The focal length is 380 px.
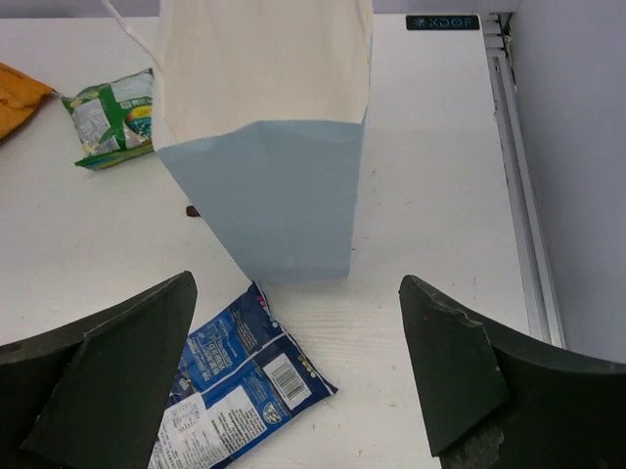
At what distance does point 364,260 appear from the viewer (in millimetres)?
450

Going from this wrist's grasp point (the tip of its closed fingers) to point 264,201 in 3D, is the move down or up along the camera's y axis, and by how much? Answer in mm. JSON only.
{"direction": "up", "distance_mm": 44}

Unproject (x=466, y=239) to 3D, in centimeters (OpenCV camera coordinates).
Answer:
(18.0, -0.1, 45.1)

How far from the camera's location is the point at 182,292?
13.5cm

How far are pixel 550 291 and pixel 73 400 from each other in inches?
19.14

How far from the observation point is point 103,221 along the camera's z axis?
48.9 centimetres

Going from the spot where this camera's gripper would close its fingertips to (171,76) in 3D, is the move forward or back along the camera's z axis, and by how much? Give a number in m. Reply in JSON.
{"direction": "forward", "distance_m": 0.077}

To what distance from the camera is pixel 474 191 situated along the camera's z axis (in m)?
0.474

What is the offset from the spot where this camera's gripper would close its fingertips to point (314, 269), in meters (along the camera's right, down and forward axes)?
(0.007, 0.014, 0.261)

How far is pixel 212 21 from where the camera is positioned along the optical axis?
13.16 inches

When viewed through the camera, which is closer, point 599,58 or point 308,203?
point 308,203

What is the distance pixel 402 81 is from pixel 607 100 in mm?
252

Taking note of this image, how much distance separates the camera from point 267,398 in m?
0.372

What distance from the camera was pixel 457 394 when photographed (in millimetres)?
93

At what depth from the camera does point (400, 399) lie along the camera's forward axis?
0.391m

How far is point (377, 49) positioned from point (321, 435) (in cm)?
52.7

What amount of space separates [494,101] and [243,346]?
18.54 inches

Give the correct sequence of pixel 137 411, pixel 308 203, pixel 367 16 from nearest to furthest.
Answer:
pixel 137 411 → pixel 367 16 → pixel 308 203

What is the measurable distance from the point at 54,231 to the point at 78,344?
50.1cm

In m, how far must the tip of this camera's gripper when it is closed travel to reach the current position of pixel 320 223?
0.162

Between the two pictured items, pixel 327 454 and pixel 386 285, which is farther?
pixel 386 285

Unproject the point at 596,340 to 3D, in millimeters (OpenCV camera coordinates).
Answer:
(285, 101, 382)

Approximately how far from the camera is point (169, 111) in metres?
0.213

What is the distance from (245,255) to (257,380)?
126 millimetres

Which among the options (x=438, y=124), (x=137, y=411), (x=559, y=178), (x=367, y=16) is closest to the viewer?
(x=137, y=411)

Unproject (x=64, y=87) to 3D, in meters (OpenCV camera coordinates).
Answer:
(-0.381, -0.234, 0.579)

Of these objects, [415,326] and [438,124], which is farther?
[438,124]
